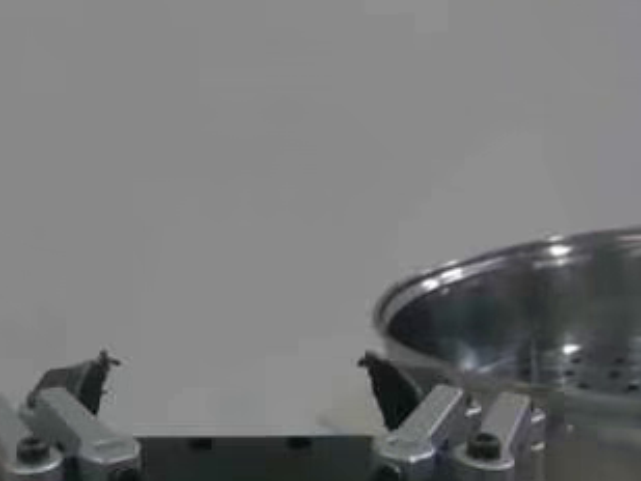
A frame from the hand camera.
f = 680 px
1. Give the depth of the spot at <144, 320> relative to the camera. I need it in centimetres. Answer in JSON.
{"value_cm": 62.2}
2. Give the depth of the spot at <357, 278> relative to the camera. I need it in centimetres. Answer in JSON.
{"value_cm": 67.4}
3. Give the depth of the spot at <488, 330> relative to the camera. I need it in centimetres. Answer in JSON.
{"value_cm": 43.5}
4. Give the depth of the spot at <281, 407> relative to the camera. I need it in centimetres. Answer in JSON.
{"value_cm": 67.2}
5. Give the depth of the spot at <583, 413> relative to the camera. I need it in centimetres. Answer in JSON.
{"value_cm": 24.1}
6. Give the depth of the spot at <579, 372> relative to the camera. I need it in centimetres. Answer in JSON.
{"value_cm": 44.3}
